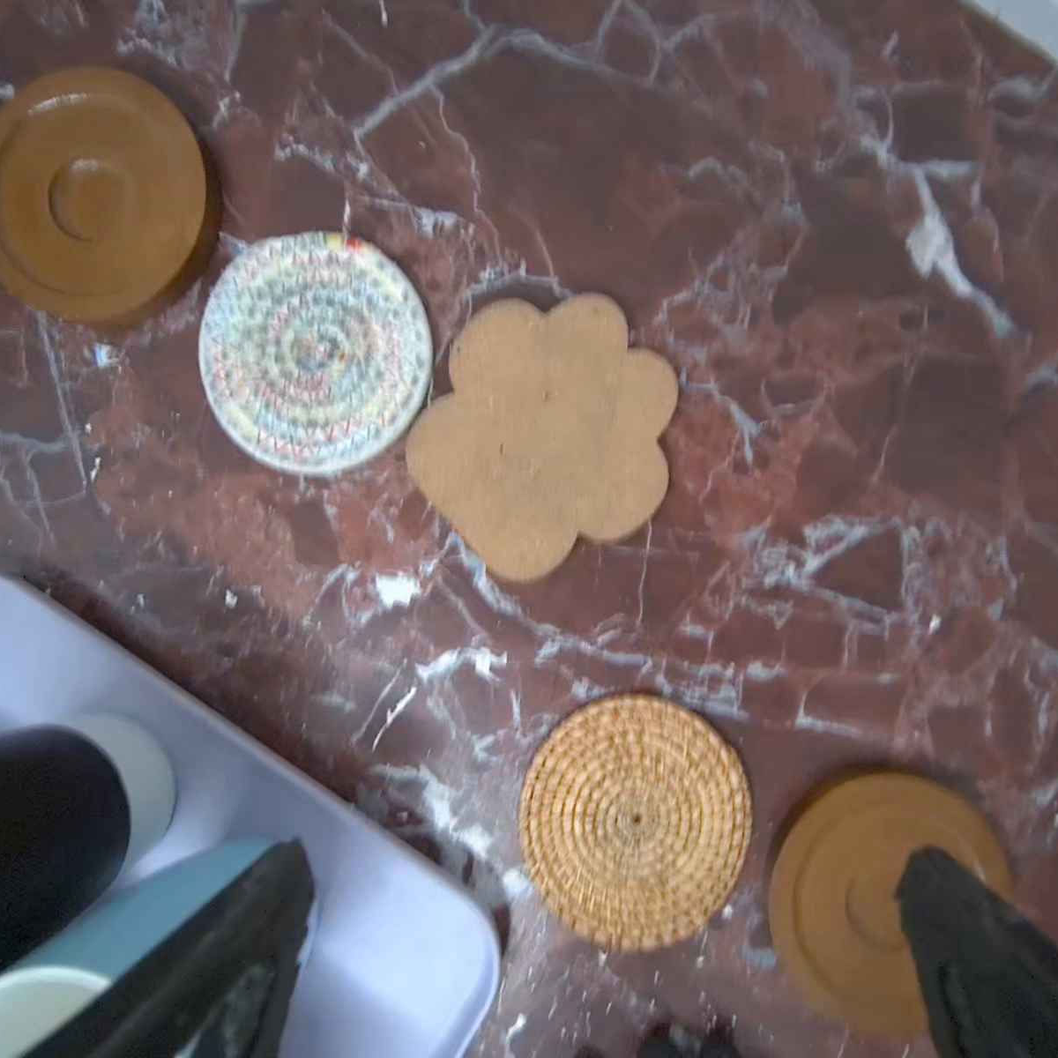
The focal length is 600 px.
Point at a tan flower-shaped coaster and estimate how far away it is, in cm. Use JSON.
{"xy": [533, 453], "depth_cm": 27.5}
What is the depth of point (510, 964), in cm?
27.8
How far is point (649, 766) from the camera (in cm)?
27.4
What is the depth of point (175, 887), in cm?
22.0
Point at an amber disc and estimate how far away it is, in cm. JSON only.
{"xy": [93, 211], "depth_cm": 27.7}
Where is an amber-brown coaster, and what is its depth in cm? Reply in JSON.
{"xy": [633, 802], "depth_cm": 27.4}
